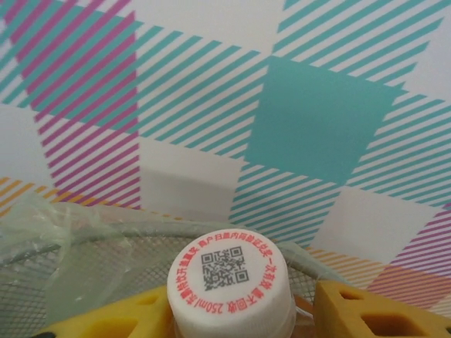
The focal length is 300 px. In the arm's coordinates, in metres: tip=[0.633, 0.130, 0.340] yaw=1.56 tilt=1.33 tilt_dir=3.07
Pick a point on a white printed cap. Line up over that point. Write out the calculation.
White printed cap: pixel (230, 299)
Spot straight below the gripper: (248, 300)
Gap right in the picture ≈ -0.009 m
Gap up in the picture ≈ -0.012 m
Picture right, in the arm's axes = (cos(yaw), sin(yaw)) = (cos(1.56), sin(1.56)) = (0.011, 1.000)
Picture up, in the arm's axes = (-sin(yaw), cos(yaw)) = (-1.000, 0.011)
Move = gap right * picture right + gap up * picture up = -0.009 * (0.011, 1.000) + (-0.012) * (-1.000, 0.011) = (0.012, -0.009) m
Target = tip + move = (0.633, 0.130) + (0.012, -0.009) = (0.645, 0.121) m
Distance to move = sqrt(0.012^2 + (-0.009)^2) = 0.015 m
Lined up before the move (within 0.02 m)? 0.015 < 0.02, so yes
